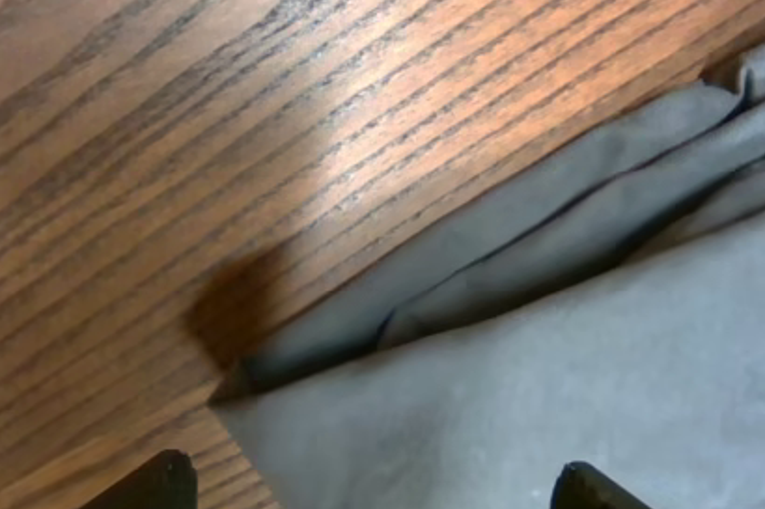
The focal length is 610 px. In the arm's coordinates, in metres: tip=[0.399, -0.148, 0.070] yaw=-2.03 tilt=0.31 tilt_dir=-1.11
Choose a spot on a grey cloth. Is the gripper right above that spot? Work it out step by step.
Grey cloth: pixel (681, 316)
Going straight down, the gripper lands at: (323, 330)
Offset right in the image ≈ 0.115 m
Offset up in the image ≈ -0.001 m
Image right, in the arm's axes = (cos(yaw), sin(yaw)) = (cos(-2.03), sin(-2.03)) = (-0.443, -0.896)
Image up, in the arm's axes = (-sin(yaw), cos(yaw)) = (0.896, -0.443)
Move = offset right × image right + offset up × image up = 0.115 × (-0.443, -0.896) + (-0.001) × (0.896, -0.443) = (-0.052, -0.103) m
Goal = tip + move = (0.399, -0.148) + (-0.052, -0.103) = (0.347, -0.251) m
Length of the move = √((-0.052)² + (-0.103)²) = 0.115 m
Lined up (within 0.02 m)? 0.115 ≥ 0.02, so no
